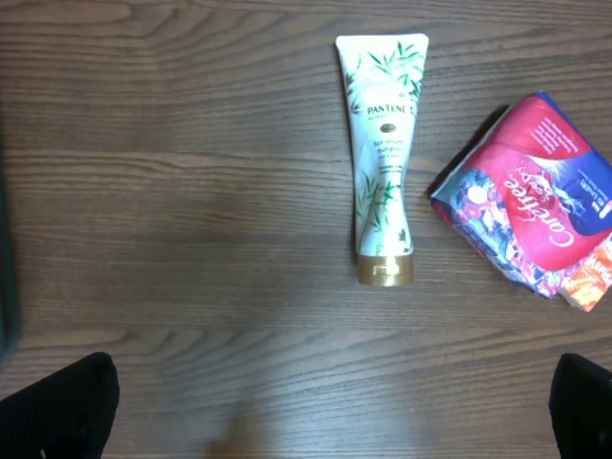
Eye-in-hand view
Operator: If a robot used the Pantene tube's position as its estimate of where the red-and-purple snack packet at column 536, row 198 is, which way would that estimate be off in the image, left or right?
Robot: left
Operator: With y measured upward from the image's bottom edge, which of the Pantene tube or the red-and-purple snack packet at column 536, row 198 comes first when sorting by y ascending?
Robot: the red-and-purple snack packet
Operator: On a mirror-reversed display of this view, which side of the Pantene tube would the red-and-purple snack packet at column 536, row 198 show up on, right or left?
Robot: left
